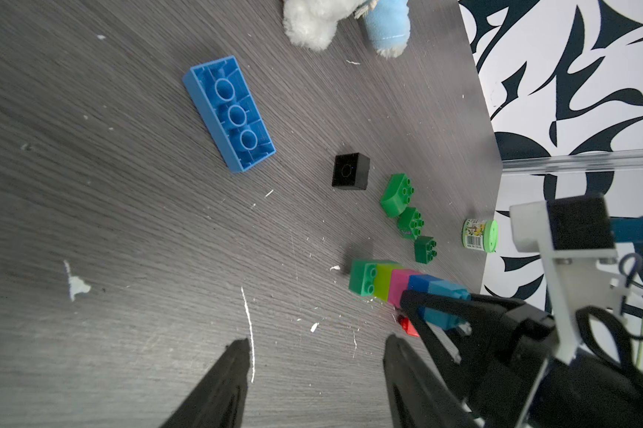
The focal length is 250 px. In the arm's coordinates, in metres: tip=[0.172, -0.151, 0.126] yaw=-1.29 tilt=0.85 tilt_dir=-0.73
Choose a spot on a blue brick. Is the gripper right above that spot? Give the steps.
Blue brick: pixel (215, 84)
Going straight down, the gripper lands at: (203, 283)
Offset right in the picture ≈ 0.002 m
Offset up in the picture ≈ 0.123 m
Picture right, in the arm's axes = (cos(yaw), sin(yaw)) = (cos(-1.29), sin(-1.29)) = (0.277, -0.961)
Picture up, in the arm's axes = (-sin(yaw), cos(yaw)) = (0.961, 0.277)
Move = offset right × picture right + offset up × picture up = 0.002 × (0.277, -0.961) + 0.123 × (0.961, 0.277) = (0.119, 0.032) m
Goal = tip + move = (0.172, -0.151) + (0.119, 0.032) = (0.291, -0.119) m
Length of the move = √(0.119² + 0.032²) = 0.123 m
Lined up (within 0.02 m)? 0.123 ≥ 0.02, so no
